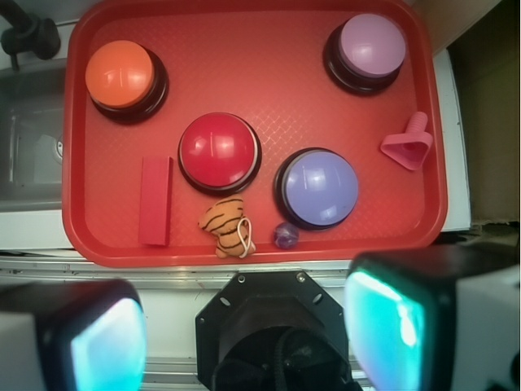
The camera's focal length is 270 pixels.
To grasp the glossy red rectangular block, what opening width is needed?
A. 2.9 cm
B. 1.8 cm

A

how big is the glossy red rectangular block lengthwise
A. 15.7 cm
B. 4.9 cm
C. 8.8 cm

C

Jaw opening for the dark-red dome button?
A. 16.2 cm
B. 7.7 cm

B

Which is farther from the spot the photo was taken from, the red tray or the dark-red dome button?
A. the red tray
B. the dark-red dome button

A

